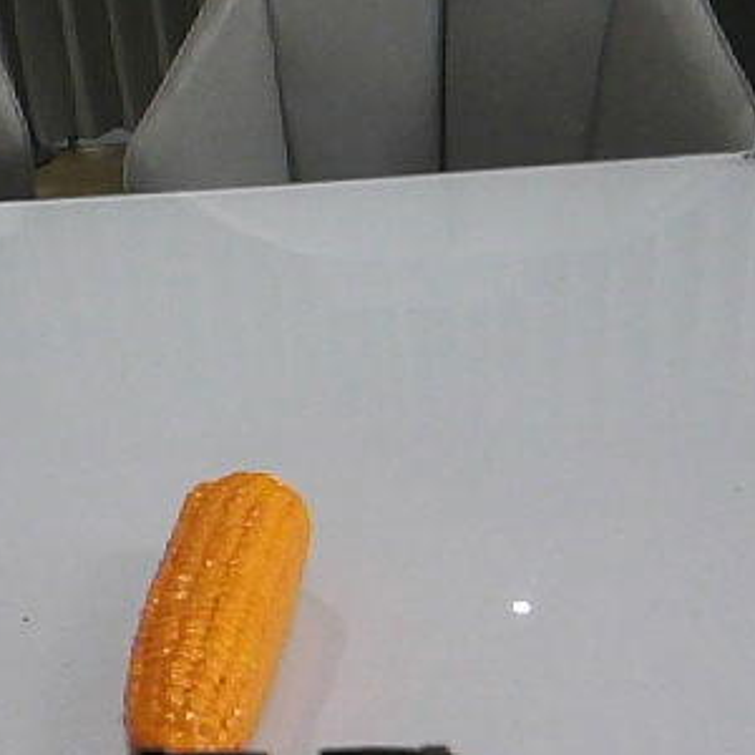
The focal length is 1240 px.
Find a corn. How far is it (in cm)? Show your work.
Location: (217, 615)
Opposite edges: (150, 596), (285, 635)
Apparent size = √((285 - 150)² + (635 - 596)²) = 141 px
Physical size ≈ 4.4 cm
Distance from the camera = focal length · physical size / apparent size = 1240 · 4.4 / 141 = 38.7 cm
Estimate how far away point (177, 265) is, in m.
0.759
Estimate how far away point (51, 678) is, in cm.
41.4
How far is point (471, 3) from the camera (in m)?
0.985
